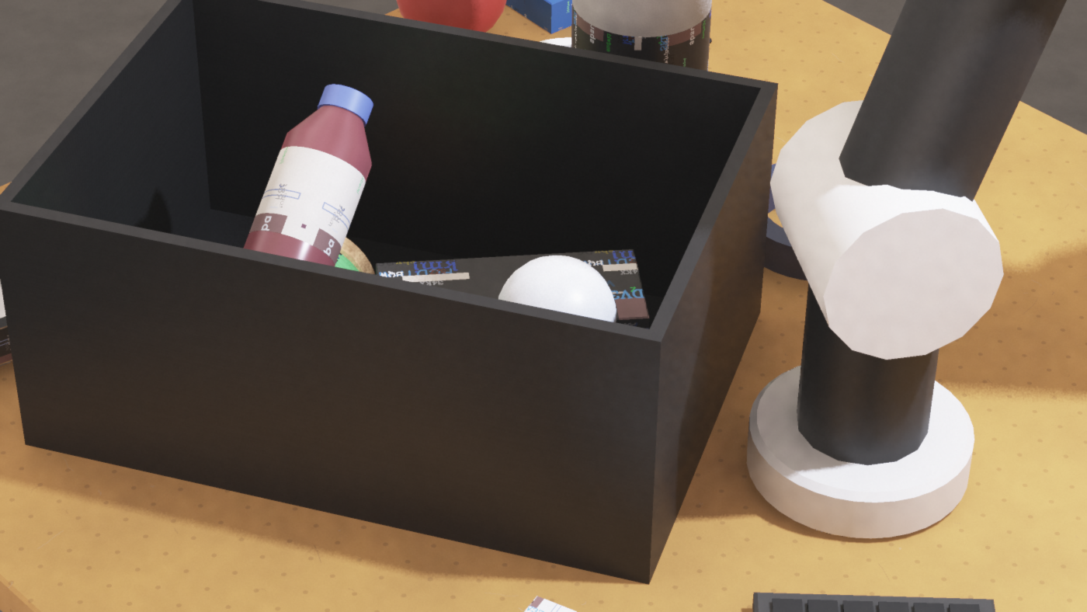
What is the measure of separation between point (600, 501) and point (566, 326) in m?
0.116

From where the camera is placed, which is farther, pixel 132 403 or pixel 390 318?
pixel 132 403

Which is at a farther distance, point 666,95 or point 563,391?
point 666,95

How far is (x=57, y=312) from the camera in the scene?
140.4 cm

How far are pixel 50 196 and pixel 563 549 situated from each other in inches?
13.86

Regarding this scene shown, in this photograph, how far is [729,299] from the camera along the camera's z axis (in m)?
1.462

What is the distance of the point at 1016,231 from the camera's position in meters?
1.657

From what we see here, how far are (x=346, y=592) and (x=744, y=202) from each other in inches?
12.53

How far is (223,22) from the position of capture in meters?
1.570

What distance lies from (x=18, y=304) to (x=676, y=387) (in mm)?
373

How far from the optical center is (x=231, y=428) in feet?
4.642

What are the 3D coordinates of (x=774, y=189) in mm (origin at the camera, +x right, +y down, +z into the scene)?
(128, -64, 1389)

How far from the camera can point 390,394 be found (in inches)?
53.63

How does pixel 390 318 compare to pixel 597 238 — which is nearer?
pixel 390 318

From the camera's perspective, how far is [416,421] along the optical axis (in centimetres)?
136.8

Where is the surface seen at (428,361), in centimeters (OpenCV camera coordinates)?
(-6.1, 3.0, 134.0)

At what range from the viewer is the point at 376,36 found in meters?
1.540
